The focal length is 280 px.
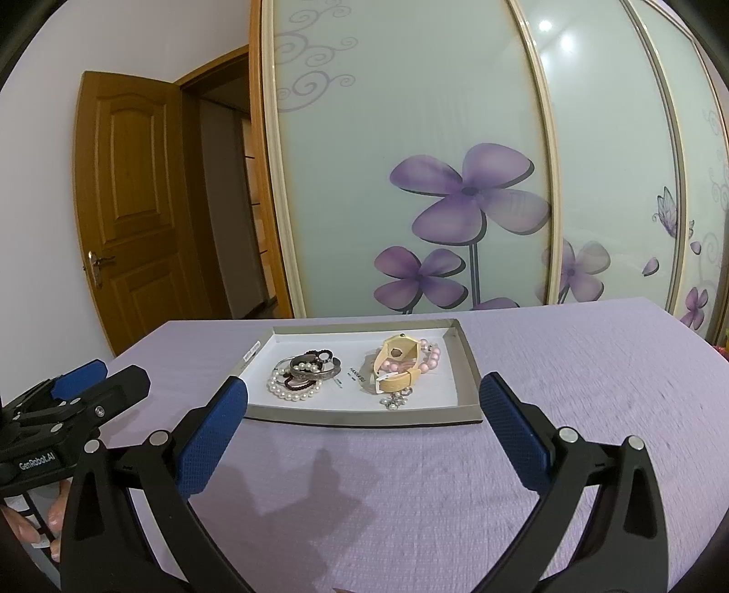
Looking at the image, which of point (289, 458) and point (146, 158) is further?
point (146, 158)

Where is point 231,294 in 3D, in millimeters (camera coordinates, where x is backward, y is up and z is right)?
(-2149, 12, -1094)

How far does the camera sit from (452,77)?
0.583m

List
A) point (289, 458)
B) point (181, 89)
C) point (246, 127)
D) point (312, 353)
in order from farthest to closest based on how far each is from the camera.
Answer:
point (246, 127), point (181, 89), point (312, 353), point (289, 458)

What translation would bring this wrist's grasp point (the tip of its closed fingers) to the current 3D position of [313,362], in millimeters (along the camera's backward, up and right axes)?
(-243, -54, -70)

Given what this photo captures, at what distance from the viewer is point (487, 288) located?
79.1 cm

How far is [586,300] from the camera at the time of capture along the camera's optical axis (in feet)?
2.561

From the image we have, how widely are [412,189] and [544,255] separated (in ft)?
1.479

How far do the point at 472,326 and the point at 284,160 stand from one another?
683 mm

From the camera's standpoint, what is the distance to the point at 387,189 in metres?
0.735

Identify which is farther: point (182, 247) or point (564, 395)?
point (182, 247)

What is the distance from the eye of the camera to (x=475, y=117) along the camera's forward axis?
620mm

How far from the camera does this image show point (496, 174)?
670 mm

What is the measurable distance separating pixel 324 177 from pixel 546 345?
687mm

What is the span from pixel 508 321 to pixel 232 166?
2543mm

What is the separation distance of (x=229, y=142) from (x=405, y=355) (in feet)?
8.381

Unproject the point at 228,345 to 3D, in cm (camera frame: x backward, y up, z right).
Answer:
(-45.6, -8.7, -24.1)

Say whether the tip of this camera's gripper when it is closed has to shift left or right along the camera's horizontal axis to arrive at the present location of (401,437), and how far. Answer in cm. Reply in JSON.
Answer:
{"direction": "right", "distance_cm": 3.4}

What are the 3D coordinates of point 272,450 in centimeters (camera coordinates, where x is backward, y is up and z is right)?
(-23.3, -15.0, -8.9)

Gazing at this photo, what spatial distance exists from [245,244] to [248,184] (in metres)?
0.614

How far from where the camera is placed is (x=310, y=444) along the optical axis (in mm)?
242

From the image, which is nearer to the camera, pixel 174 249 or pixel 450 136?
pixel 450 136

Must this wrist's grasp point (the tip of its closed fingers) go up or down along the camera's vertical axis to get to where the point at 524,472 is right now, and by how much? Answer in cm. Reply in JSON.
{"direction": "down", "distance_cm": 1.8}

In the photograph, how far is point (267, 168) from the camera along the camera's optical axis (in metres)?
0.738

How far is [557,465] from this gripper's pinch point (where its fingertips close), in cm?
9.3

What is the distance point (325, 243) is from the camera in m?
0.816

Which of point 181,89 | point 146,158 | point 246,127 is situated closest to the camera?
point 146,158
